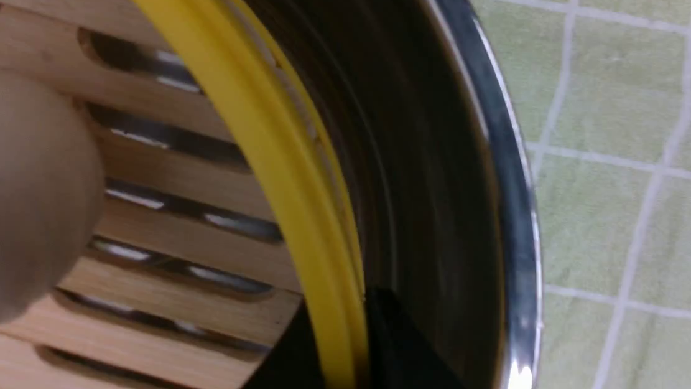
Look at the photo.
farther item, point (505, 134) vs point (658, 284):
point (658, 284)
point (453, 42) depth estimate (cm):
13.1
measured distance point (669, 180) to point (658, 284) (cm):
4.2
3D dist point (266, 343) to point (426, 211) (cm):
5.6
depth of point (426, 211) (cm):
14.4
point (341, 374)-to-point (266, 343) depth gap (cm):
6.7
distance camera to point (669, 180) (cm):
22.3
